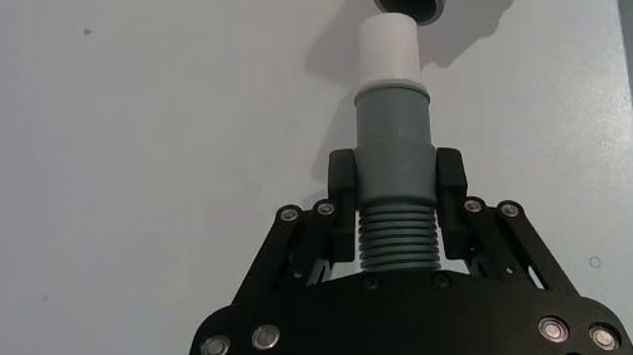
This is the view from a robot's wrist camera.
> What distance separates the spigot from the camera?
Roughly 16 centimetres
> 0.9 centimetres of clearance, enough for the spigot? Yes or no?
No
